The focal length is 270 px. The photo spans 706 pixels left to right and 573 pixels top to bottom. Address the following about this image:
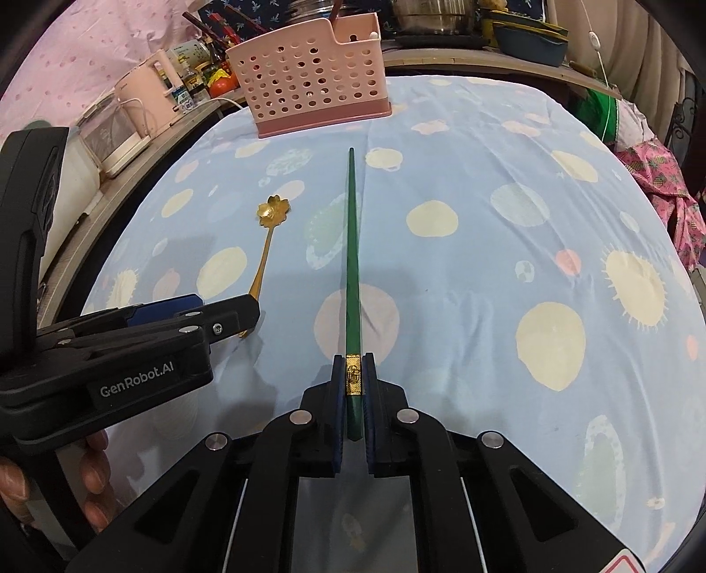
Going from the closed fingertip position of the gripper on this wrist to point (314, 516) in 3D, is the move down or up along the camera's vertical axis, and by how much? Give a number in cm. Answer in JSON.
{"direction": "down", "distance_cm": 6.3}

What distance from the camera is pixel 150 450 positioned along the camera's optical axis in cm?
12.1

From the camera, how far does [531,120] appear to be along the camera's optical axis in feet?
0.770

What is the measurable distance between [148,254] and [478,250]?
0.308 meters

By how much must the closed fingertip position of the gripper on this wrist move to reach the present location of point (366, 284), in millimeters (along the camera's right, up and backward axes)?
(5, 43, -25)

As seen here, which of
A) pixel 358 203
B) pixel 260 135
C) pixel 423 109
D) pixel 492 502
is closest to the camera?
pixel 492 502

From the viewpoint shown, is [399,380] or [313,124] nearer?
[399,380]

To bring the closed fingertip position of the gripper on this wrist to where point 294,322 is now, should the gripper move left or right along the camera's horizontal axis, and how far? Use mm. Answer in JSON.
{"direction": "left", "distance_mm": 35}

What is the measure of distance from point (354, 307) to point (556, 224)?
0.151m

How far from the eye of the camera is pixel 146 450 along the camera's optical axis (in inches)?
4.76

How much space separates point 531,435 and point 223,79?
104.7 cm

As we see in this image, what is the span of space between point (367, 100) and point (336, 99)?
38 mm

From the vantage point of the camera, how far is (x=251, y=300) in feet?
0.467

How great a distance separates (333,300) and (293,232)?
7.0 centimetres

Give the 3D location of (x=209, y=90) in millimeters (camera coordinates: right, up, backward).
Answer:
(-475, 672, -604)

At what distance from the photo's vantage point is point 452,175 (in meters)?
0.190

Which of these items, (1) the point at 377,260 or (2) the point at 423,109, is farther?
(2) the point at 423,109

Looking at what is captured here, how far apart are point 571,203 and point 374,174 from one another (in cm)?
16.4

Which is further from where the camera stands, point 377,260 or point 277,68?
point 277,68

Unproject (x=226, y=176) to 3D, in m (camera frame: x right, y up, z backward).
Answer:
(-0.149, 0.139, -0.270)

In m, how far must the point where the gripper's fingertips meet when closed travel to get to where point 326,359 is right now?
0.017

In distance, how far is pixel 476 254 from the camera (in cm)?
14.8

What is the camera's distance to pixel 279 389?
131 millimetres

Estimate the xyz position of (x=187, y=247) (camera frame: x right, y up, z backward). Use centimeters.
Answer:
(-15.6, 4.5, -21.7)

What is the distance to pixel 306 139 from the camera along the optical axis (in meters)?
0.271

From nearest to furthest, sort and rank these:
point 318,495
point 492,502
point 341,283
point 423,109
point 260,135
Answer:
1. point 492,502
2. point 318,495
3. point 341,283
4. point 423,109
5. point 260,135

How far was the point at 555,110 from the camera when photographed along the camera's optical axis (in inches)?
10.00
